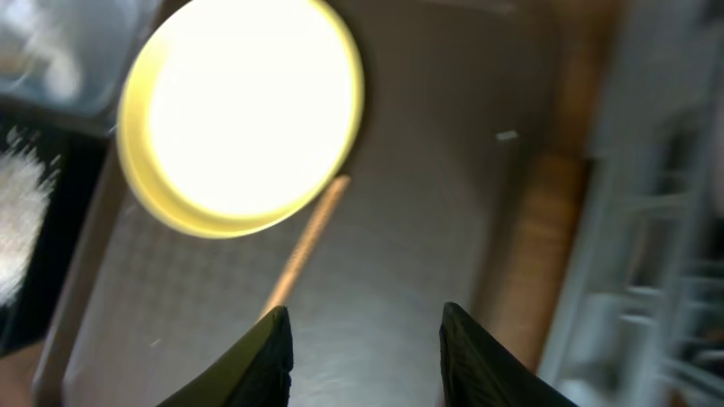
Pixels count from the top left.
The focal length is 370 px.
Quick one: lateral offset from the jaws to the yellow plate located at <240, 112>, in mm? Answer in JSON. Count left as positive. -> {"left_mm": 91}
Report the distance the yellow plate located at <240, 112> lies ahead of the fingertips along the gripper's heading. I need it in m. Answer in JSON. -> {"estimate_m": 0.208}
